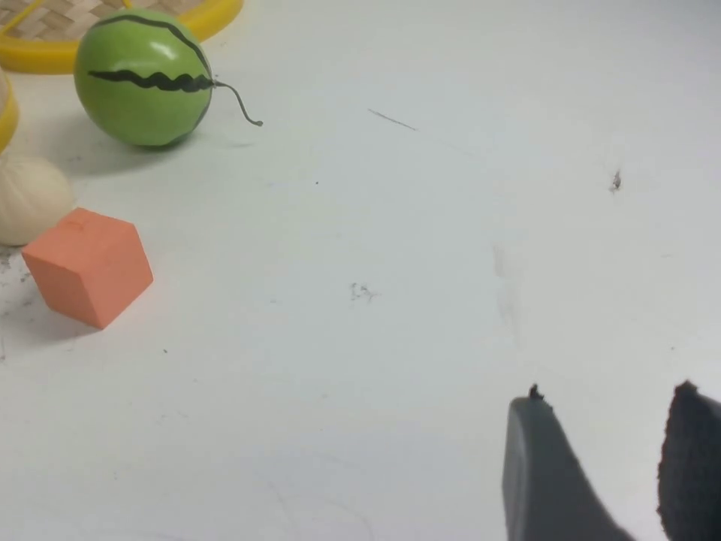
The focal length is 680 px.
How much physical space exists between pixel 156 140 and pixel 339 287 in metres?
0.15

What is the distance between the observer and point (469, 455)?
0.25 m

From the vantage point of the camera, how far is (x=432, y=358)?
0.28m

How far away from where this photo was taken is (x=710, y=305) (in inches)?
11.58

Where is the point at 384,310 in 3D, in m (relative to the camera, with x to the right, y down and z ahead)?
(0.011, 0.018, 0.303)

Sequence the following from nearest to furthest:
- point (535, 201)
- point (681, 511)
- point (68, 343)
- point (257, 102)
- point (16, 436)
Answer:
point (681, 511), point (16, 436), point (68, 343), point (535, 201), point (257, 102)

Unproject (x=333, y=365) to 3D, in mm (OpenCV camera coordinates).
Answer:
(-11, 39, 281)

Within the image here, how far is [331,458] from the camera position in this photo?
0.818ft

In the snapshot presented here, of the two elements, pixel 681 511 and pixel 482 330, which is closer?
pixel 681 511

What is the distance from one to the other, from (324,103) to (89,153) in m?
0.15

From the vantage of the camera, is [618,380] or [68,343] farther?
[68,343]

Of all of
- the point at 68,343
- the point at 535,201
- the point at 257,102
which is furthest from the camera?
the point at 257,102

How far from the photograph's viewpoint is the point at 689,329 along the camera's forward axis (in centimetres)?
28.5

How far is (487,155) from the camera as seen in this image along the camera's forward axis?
386mm

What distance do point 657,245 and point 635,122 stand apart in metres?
0.11

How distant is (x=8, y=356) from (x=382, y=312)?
165mm

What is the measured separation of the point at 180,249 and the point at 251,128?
114 millimetres

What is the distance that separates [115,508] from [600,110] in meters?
0.34

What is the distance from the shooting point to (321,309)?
305 mm

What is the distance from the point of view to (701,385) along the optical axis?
0.869 ft

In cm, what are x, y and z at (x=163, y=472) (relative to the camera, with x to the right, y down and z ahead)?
(-7.3, 7.5, 24.8)

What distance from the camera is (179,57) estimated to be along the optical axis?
370 millimetres

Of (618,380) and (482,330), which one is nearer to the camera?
(618,380)
